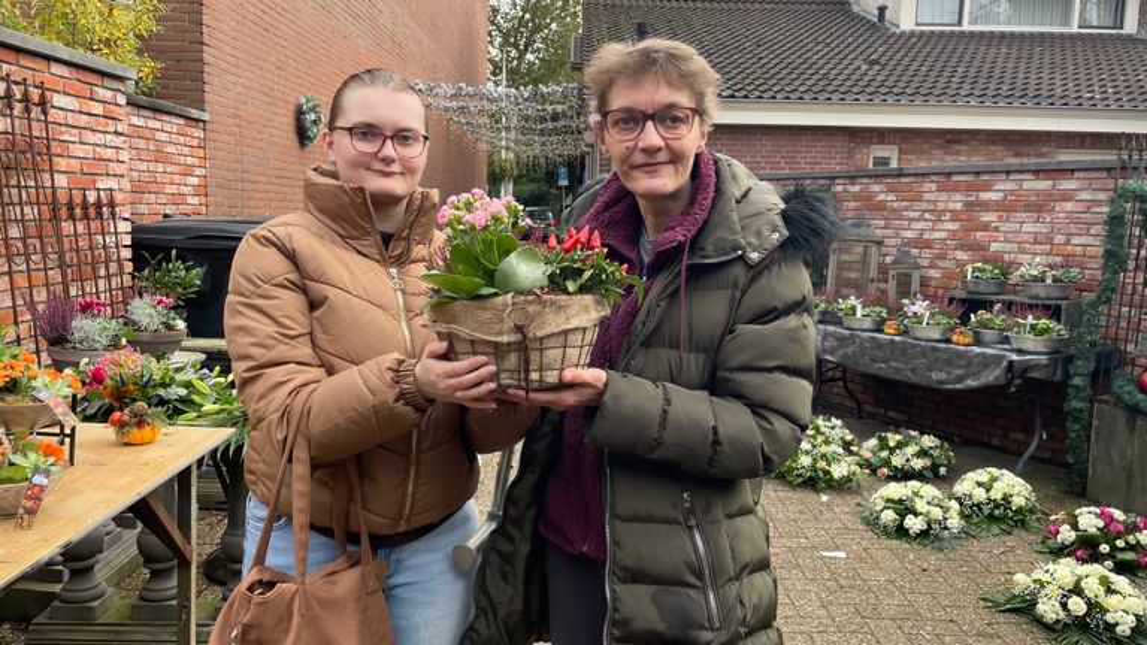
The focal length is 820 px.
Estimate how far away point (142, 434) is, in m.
2.74
